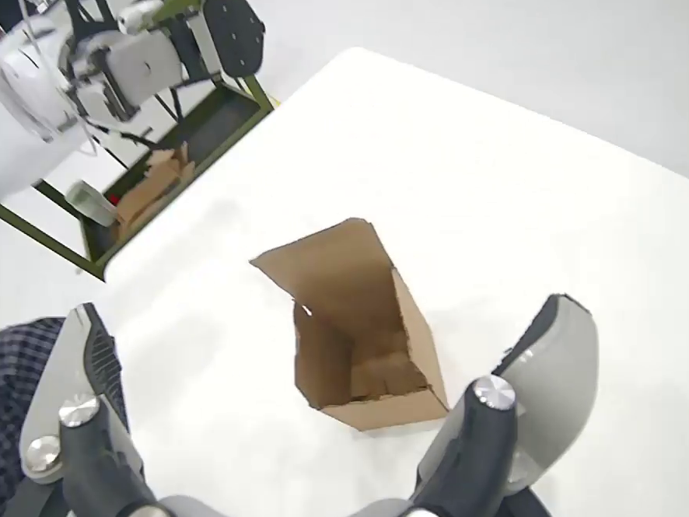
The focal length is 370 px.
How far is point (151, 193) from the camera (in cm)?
100.8
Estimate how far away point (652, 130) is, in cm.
88.3
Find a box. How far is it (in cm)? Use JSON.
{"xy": [169, 169], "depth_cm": 100.6}
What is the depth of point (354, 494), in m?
0.299
